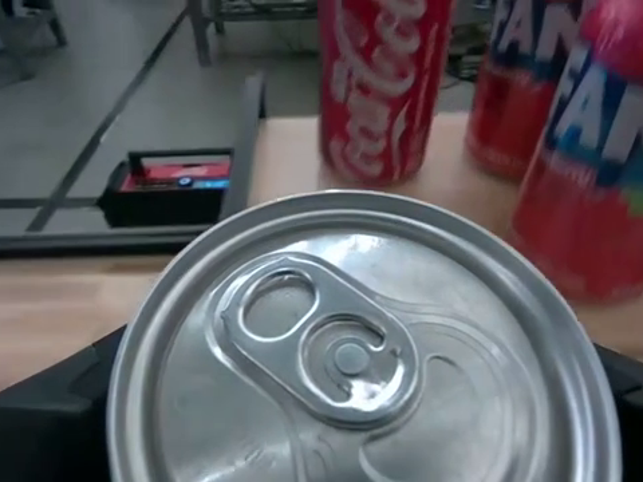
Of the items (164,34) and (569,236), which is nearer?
(569,236)

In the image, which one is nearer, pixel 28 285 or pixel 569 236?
pixel 569 236

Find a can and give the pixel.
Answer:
(359, 350)

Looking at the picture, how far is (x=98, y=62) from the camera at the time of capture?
9.662ft

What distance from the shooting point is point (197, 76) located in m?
2.720

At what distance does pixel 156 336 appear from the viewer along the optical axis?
0.063 meters

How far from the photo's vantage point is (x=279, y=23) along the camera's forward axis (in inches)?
125.16

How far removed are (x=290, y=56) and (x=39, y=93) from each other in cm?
160.6

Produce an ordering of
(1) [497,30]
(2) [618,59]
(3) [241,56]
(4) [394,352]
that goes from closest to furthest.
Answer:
(4) [394,352], (2) [618,59], (1) [497,30], (3) [241,56]

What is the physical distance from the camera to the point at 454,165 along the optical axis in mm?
270

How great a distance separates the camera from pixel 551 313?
6.2 centimetres

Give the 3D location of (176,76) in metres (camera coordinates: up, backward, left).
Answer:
(1.047, -2.731, 0.930)

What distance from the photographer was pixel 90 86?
2.670 m

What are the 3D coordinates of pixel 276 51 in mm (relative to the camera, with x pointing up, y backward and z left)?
(1289, -2949, 309)

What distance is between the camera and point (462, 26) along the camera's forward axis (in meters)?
3.060

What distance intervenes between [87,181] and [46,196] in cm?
18.6

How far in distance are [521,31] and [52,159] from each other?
7.803ft

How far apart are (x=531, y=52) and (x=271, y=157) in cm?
15.4
